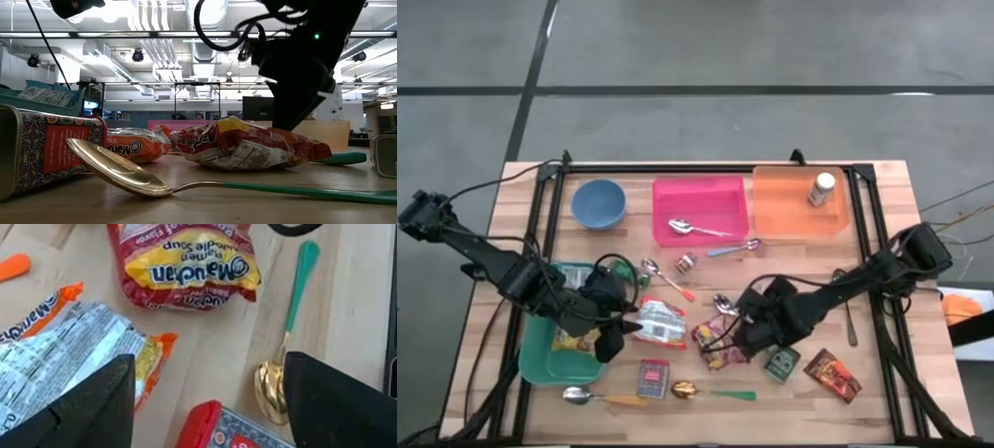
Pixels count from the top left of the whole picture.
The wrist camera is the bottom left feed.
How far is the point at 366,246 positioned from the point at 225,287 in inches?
8.57

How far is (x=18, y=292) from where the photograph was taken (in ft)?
1.018

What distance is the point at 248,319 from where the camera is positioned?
0.378 m

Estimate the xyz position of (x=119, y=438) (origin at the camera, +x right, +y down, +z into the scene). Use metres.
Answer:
(-0.016, 0.021, 0.087)

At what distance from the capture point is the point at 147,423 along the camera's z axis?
0.318m

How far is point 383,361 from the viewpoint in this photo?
42.1 cm

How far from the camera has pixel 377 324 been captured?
434mm

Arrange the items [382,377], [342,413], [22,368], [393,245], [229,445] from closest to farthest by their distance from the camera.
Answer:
[342,413] → [22,368] → [229,445] → [382,377] → [393,245]

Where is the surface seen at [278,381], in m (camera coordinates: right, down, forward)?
(0.064, 0.036, 0.349)

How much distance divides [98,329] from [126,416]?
20.9 cm

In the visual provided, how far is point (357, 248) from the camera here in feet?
1.502

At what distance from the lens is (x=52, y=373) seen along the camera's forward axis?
26.6 centimetres

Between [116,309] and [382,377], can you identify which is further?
[382,377]

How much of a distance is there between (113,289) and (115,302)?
0.011 meters

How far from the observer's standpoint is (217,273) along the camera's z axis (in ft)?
1.078

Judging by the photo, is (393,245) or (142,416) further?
(393,245)

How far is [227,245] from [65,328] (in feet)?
0.476
